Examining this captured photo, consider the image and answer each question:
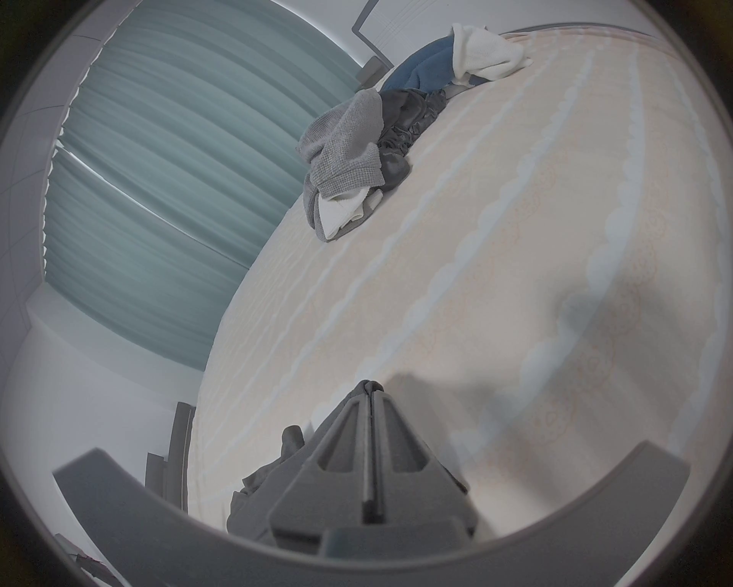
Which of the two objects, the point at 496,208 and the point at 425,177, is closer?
the point at 496,208

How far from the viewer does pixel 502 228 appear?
4.26 inches

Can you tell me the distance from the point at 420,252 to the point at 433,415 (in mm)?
115

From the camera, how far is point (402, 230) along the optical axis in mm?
182

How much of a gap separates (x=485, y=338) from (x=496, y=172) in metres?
0.13

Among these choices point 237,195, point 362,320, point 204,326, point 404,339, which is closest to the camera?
point 404,339

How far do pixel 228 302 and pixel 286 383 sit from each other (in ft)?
5.92

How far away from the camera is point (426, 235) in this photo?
156 mm

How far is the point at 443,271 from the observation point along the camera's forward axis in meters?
0.13

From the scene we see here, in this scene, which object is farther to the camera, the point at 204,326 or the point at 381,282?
the point at 204,326

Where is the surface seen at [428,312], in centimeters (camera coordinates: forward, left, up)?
(12.4, -4.0, -1.2)

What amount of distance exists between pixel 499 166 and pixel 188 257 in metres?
1.92

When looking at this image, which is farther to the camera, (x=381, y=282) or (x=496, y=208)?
(x=381, y=282)

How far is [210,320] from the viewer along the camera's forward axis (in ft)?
5.32

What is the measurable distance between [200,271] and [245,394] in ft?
5.30

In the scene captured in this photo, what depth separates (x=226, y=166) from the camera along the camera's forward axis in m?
1.02

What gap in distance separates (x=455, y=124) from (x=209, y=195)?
1577 mm

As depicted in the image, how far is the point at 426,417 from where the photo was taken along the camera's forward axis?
0.308 ft

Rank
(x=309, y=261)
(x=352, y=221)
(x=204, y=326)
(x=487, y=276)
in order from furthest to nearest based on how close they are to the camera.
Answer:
(x=204, y=326) > (x=309, y=261) > (x=352, y=221) > (x=487, y=276)

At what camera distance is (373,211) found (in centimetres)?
24.3

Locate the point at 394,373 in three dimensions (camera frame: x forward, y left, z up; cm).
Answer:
(12.1, -1.8, -5.1)

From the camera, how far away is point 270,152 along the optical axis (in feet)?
3.55

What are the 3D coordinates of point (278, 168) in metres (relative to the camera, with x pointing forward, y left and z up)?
(1.163, 0.603, 0.864)
